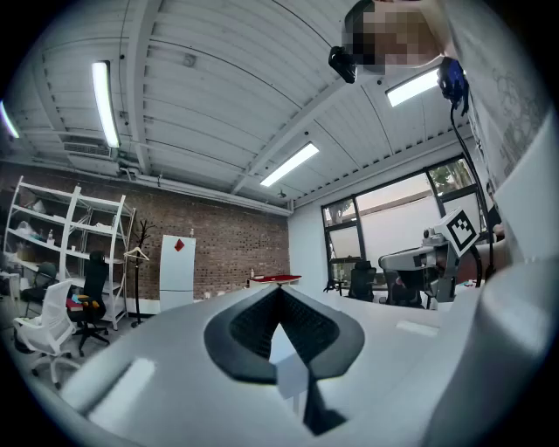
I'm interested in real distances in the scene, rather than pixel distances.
The segment joining pixel (279, 172) and pixel (229, 188) has a length of 1.7 m.
Going straight from pixel (203, 228) to pixel (186, 161) covers 1.4 m.
Pixel (393, 285) is at a depth of 1.3 m.
As far as I can tell, pixel (379, 164) is 2.2 m from the camera.
In the comparison between pixel (203, 228) and pixel (279, 172), the closer to the camera is pixel (279, 172).
As the crow flies, pixel (393, 285) to pixel (344, 157) is 2.3 m.
The z-distance from the camera to pixel (186, 161) is 2.1 m.
Pixel (229, 188) appears at a camera distance of 3.2 m.
